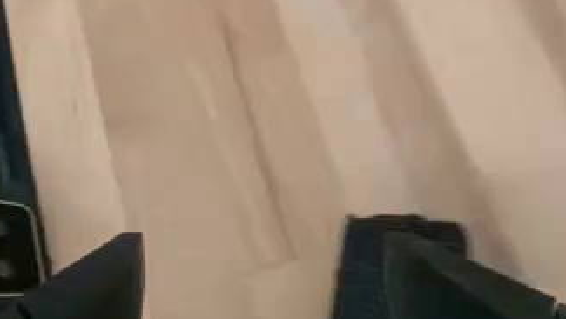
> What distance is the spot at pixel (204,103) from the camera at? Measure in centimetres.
Looks like 24.0 centimetres.
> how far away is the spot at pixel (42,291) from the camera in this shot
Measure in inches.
2.9 inches, roughly.
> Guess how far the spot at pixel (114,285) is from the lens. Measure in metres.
0.080 metres from the camera.
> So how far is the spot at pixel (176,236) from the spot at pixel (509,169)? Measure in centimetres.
Somewhere around 12.7 centimetres.
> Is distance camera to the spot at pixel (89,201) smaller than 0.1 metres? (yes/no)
No.
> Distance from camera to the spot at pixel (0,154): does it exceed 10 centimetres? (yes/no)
Yes.
